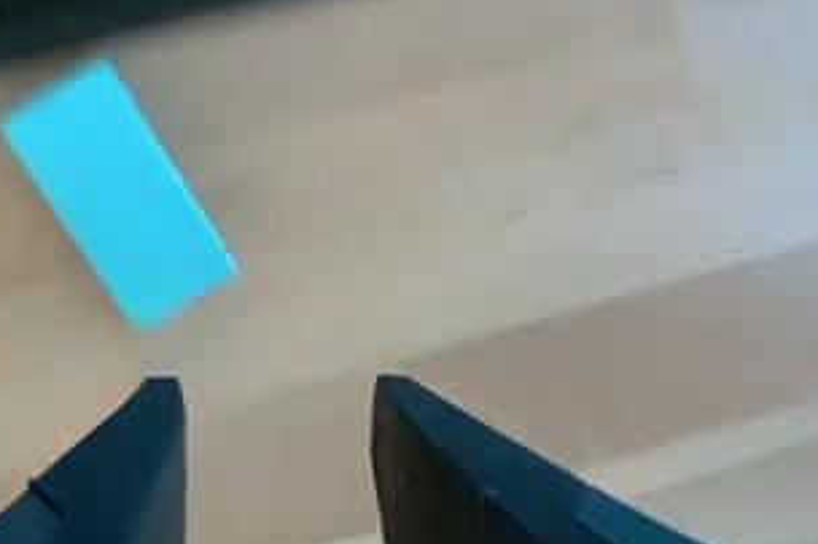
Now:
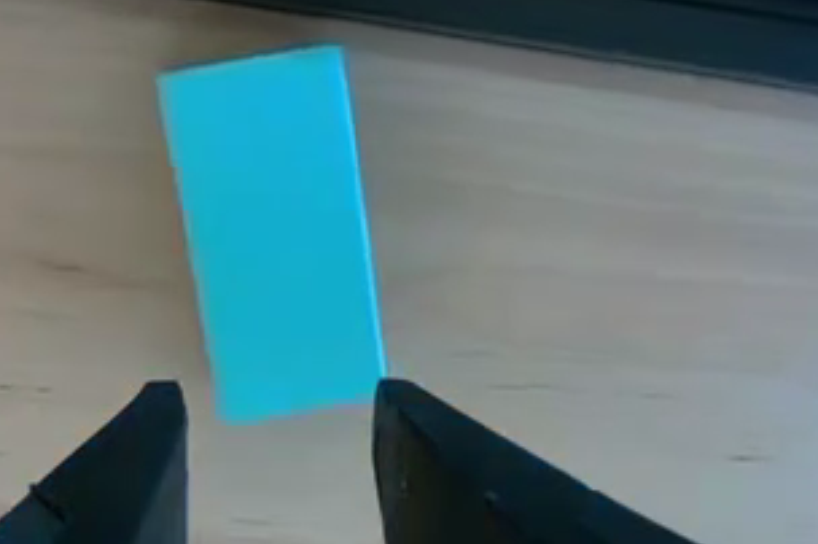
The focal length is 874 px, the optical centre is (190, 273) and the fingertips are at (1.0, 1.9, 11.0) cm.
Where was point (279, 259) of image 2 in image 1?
[125, 211]
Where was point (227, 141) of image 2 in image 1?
[59, 149]
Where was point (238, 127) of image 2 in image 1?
[62, 137]
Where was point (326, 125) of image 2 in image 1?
[124, 118]
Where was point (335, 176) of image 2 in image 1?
[138, 144]
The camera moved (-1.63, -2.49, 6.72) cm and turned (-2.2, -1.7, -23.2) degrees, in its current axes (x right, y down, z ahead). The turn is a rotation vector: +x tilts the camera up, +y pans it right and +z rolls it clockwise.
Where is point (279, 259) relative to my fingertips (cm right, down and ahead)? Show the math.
Match in image 1: (125, 211)
Lens distortion: small
Corrected for the turn = (125, 211) rotated by (2.2, 1.7, 23.2) degrees = (187, 163)
Parallax in y = 163 - 259 = -96 px
Pixels from centre = 163 - 273 = -110 px
Depth = (focal length * move down - pixels from centre * move ahead) / parallax = (874 * (-2.49) - (-110) * 6.72) / (-96) = (-2176.26 - (-739.2)) / (-96) = -1437.06 / (-96) = 15.0 cm
Right of the camera = (x - centre x) * depth / focal length = (279 - 190) * 15.0 / 874 = 1.5 cm
Down from the camera = (y - centre y) * depth / focal length = (259 - 273) * 15.0 / 874 = -0.2 cm
From the fingertips = (right, down, depth) - fingertips = (1.5, -0.2, 15.0) - (1.0, 1.9, 11.0) = (0.5, -2.1, 4.0) cm
Is that point where the fingertips would close? no
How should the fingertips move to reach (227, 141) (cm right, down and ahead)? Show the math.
Match in image 1: (59, 149)
Lens distortion: small
Corrected for the turn = (59, 149) rotated by (2.2, 1.7, 23.2) degrees = (150, 79)
Parallax in x = 150 - 227 = -77 px
Pixels from centre = 150 - 190 = -40 px
Depth = (focal length * move right - pixels from centre * move ahead) / parallax = (874 * (-1.63) - (-40) * 6.72) / (-77) = (-1424.62 - (-268.8)) / (-77) = -1155.82 / (-77) = 15.0 cm
Right of the camera = (x - centre x) * depth / focal length = (227 - 190) * 15.0 / 874 = 0.6 cm
Down from the camera = (y - centre y) * depth / focal length = (141 - 273) * 15.0 / 874 = -2.3 cm
From the fingertips = (right, down, depth) - fingertips = (0.6, -2.3, 15.0) - (1.0, 1.9, 11.0) = (-0.4, -4.2, 4.0) cm
Is that point where the fingertips would close? no
